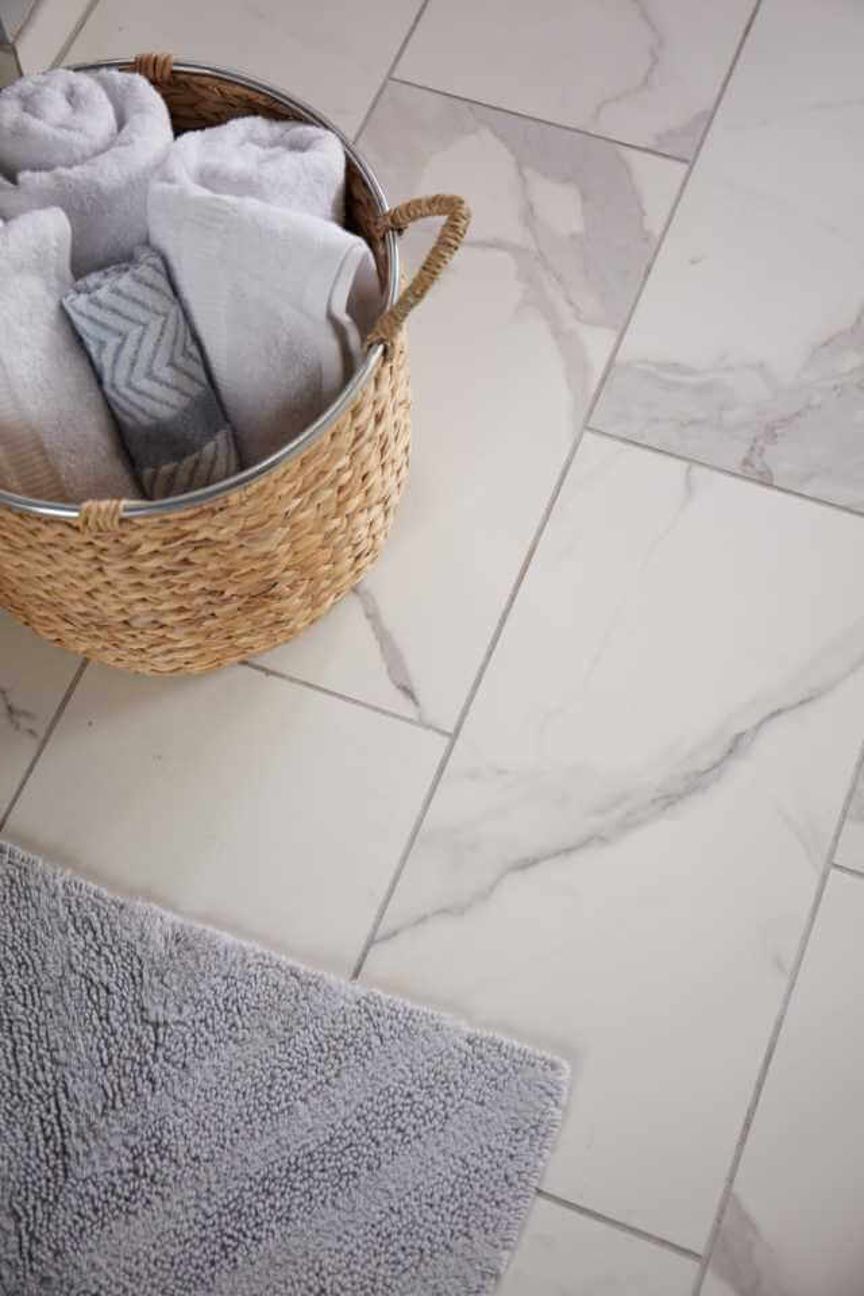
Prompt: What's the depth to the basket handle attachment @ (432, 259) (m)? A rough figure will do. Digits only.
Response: 1.51

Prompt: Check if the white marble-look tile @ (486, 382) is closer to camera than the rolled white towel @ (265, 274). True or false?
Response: false

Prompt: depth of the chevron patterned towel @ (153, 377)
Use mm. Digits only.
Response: 1634

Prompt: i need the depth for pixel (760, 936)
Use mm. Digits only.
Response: 1733

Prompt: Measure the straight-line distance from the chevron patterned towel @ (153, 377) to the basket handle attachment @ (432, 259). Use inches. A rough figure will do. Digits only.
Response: 10

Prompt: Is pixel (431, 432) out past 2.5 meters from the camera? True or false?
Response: false

